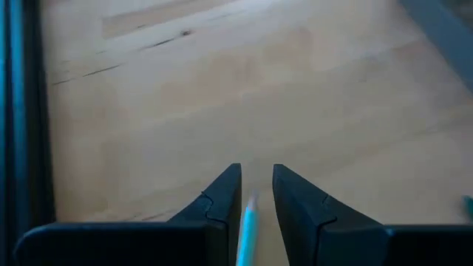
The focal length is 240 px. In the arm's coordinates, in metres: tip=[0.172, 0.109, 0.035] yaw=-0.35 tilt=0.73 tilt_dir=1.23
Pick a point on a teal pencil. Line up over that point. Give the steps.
Teal pencil: pixel (250, 218)
Going straight down, the gripper lands at: (255, 192)
Offset right in the image: about -0.004 m
Offset up in the image: about -0.016 m
Image right, in the arm's axes = (cos(yaw), sin(yaw)) = (cos(-0.35), sin(-0.35)) = (0.939, -0.343)
Image up, in the arm's axes = (-sin(yaw), cos(yaw)) = (0.343, 0.939)
Move = offset right * image right + offset up * image up = -0.004 * (0.939, -0.343) + (-0.016) * (0.343, 0.939) = (-0.009, -0.014) m
New position = tip + move = (0.172, 0.109) + (-0.009, -0.014) = (0.163, 0.095) m
Length of the move = sqrt((-0.009)^2 + (-0.014)^2) = 0.017 m
Already lined up (within 0.02 m)? 0.017 < 0.02, so yes
